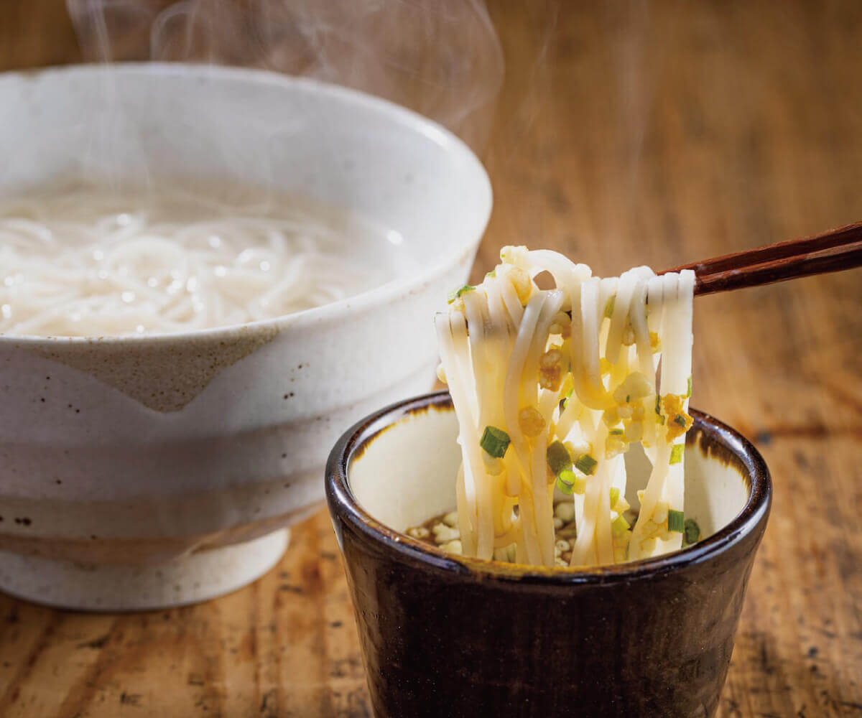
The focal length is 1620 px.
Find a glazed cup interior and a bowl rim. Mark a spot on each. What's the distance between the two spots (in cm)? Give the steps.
Glazed cup interior: pixel (432, 459), depth ≈ 34.2 cm
Bowl rim: pixel (522, 572), depth ≈ 27.9 cm
Offset in the image plane ≈ 2.2 cm
Depth offset = 34.2 - 27.9 = 6.3 cm
Total distance = √(offset in the image plane² + depth offset²) = √(2.2² + 6.3²) = 6.7 cm
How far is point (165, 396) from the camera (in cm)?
32.6
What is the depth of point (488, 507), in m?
0.31
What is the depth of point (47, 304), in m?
0.39
